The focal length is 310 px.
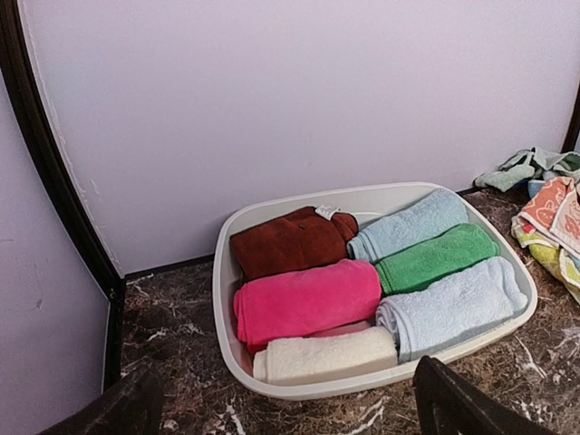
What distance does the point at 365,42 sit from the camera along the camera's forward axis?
36.4cm

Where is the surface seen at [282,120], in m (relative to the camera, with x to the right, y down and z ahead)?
(0.000, -0.130, 0.401)

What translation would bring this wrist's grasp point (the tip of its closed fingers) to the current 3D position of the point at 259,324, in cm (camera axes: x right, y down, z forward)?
(-2.5, 5.2, 20.7)

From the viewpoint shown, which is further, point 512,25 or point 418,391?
point 512,25

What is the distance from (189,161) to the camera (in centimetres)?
39.9

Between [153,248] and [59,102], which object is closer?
[59,102]

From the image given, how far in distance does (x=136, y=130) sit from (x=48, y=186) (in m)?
0.14

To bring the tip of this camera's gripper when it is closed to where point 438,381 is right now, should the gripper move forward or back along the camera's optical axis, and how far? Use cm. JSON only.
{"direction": "back", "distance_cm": 1.7}

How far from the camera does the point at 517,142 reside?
0.57 metres

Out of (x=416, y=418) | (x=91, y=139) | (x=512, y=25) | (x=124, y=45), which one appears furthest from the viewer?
(x=512, y=25)

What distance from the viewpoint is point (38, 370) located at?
0.714ft

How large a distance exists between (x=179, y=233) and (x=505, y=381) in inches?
19.12

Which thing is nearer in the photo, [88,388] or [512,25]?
[88,388]

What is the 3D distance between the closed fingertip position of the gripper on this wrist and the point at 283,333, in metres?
0.21

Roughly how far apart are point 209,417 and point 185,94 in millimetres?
367

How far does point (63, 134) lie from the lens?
32.3 centimetres

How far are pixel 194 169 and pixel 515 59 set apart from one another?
0.63m

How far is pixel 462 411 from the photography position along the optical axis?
0.199 ft

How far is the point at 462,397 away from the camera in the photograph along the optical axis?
0.205ft

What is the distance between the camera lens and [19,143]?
0.27 metres

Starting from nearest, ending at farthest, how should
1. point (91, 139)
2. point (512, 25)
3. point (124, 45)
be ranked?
point (124, 45) < point (91, 139) < point (512, 25)

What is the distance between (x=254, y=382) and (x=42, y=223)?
1.019 ft

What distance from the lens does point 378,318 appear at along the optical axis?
0.982 feet

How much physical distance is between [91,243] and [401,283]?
0.42m

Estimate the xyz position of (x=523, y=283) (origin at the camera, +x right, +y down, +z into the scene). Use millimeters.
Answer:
(276, 74, 277)

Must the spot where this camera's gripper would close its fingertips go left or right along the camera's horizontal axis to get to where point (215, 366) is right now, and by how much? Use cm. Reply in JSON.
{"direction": "left", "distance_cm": 7.9}

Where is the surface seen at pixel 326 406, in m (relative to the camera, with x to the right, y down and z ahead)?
(0.045, 0.192, 0.277)
